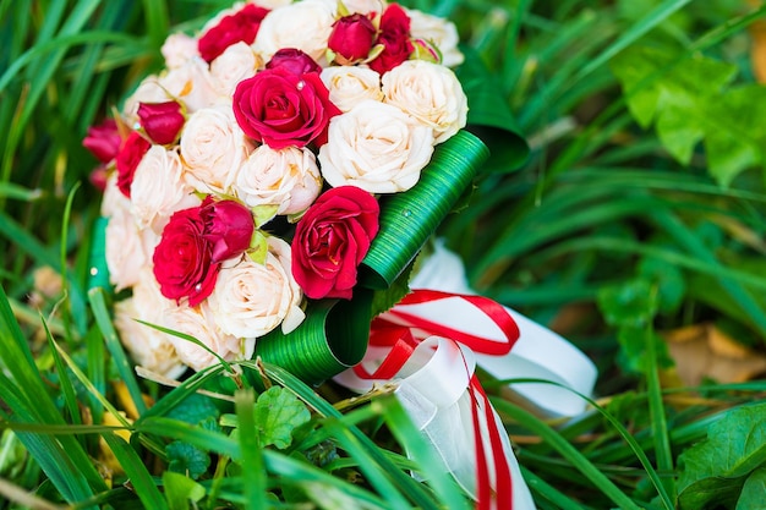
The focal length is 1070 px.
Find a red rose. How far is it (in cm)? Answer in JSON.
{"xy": [334, 241], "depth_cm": 43.8}
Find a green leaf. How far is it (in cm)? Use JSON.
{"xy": [421, 209], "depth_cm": 45.4}
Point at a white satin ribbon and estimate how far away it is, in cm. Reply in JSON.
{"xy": [523, 355], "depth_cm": 52.5}
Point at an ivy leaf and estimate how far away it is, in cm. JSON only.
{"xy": [279, 416], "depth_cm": 43.5}
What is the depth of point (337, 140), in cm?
44.5
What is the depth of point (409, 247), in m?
0.45
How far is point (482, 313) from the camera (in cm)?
48.7
